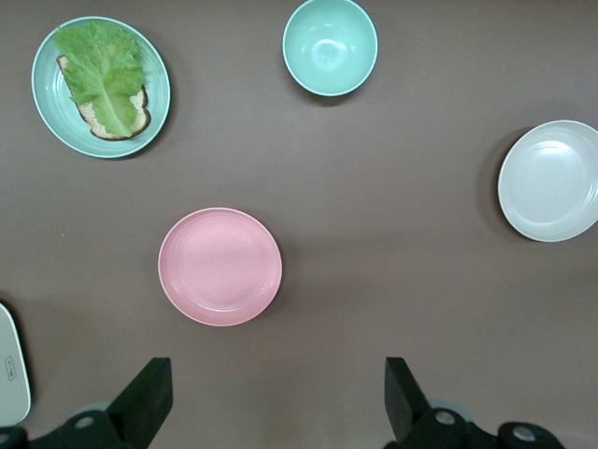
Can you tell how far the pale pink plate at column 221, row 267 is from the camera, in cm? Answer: About 60.4 centimeters
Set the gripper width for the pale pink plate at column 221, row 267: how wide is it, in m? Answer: About 0.199 meters
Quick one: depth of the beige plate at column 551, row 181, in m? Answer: About 0.596 meters
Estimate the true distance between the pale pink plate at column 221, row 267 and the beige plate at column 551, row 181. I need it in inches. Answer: About 22.3 inches
